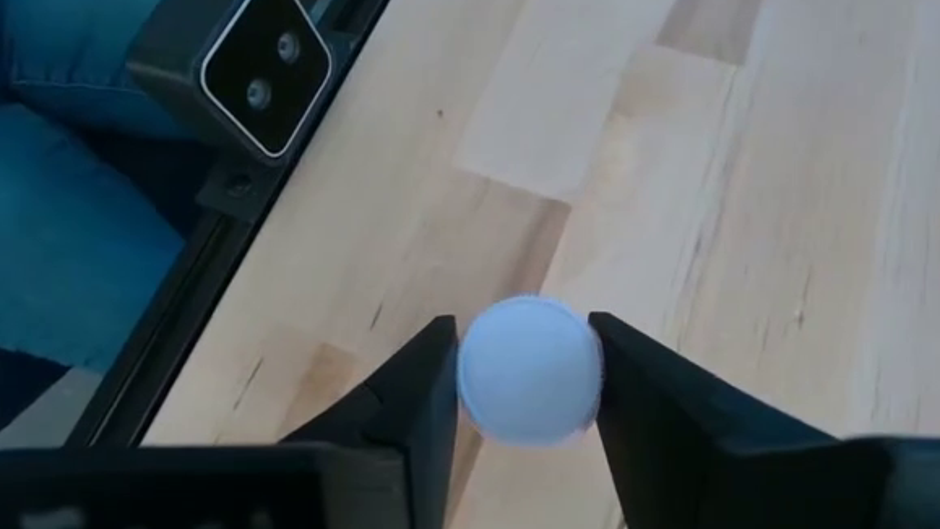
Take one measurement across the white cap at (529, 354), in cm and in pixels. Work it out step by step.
Real size ~ 2.6 cm
Opposite edges: (529, 296), (529, 445)
Size in pixels = 445 - 296 = 149 px
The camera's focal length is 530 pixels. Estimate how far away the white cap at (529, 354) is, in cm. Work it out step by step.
Depth = focal length * real size / size in pixels = 530 * 2.6 / 149 = 9.2 cm
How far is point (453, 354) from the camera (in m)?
0.092
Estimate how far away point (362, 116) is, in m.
0.187
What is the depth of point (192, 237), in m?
0.178
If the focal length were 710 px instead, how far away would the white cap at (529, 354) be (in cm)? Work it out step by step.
Depth = focal length * real size / size in pixels = 710 * 2.6 / 149 = 12.4 cm
